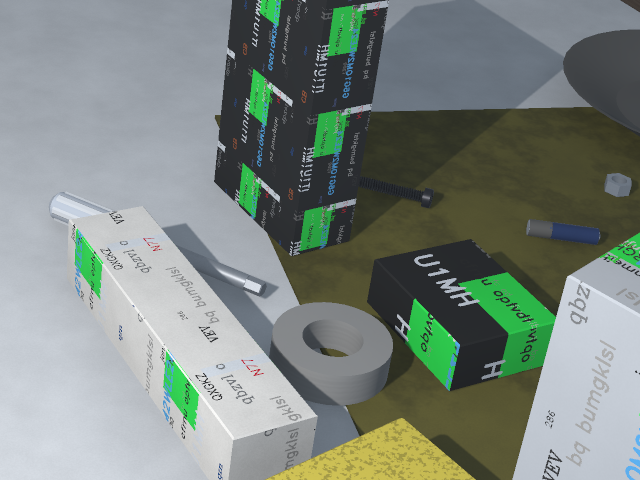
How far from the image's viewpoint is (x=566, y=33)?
1.15m

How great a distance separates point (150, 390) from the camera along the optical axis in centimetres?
69.0

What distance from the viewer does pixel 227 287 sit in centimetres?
78.1

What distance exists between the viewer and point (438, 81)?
1.04m

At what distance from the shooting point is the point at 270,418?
629mm

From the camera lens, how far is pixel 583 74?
1040 mm

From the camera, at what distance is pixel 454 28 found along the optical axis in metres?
1.13

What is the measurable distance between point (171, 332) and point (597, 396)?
0.24 metres

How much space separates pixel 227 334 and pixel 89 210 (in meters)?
0.16

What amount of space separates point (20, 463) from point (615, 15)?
0.74 m

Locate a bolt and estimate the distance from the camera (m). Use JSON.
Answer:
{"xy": [398, 191], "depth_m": 0.876}

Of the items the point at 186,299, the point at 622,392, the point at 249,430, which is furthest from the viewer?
the point at 186,299

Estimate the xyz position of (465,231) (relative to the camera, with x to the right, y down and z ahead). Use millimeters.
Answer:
(90, -5, 861)

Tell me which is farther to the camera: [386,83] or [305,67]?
[386,83]

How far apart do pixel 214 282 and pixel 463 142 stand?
0.833ft

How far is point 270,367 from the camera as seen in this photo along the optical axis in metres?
0.66

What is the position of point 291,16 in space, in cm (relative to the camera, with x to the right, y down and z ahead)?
(-1.6, -12.2, 75.6)

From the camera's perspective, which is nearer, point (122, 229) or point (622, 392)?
point (622, 392)
